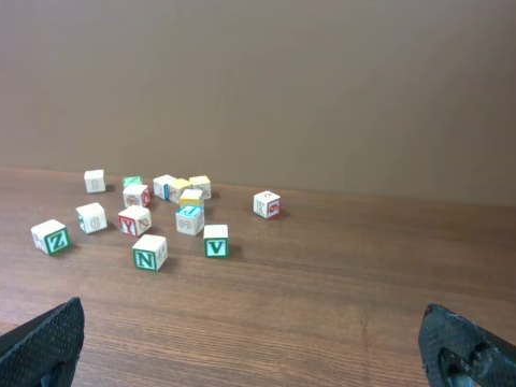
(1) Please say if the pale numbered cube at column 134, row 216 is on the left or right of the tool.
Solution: left
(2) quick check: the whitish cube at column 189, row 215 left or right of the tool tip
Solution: left
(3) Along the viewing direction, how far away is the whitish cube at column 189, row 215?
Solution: about 48.1cm
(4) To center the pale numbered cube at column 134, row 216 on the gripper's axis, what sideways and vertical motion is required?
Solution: left 16.3cm and down 15.6cm
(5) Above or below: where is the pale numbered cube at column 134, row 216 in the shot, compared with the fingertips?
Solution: above
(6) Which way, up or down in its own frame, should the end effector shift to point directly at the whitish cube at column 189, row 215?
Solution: down
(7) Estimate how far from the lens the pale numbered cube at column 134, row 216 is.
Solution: about 47.6cm
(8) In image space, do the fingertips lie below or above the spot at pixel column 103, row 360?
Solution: above
